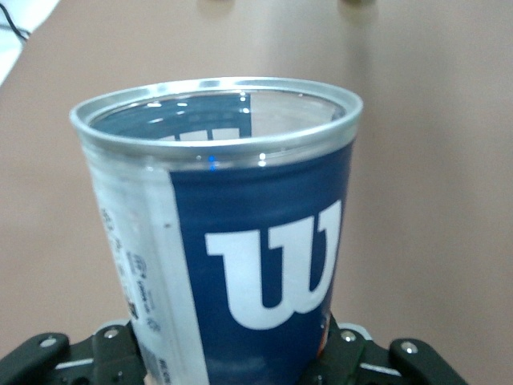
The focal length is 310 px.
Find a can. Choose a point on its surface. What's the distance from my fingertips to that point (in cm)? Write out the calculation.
Where the fingertips would meet: pixel (239, 313), depth ≈ 16.4 cm
Can: pixel (220, 176), depth ≈ 6.1 cm
Ahead = object depth − fingertip depth = 6.1 − 16.4 = -10.3 cm
Right of the fingertips ≈ 0.3 cm
Down from the fingertips ≈ -6.6 cm
Straight-line distance = √(ahead² + right² + down²) = √((-10.3)² + 0.3² + (-6.6)²) = 12.2 cm
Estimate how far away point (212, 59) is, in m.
0.48
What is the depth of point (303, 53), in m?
0.49
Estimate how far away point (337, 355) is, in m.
0.10
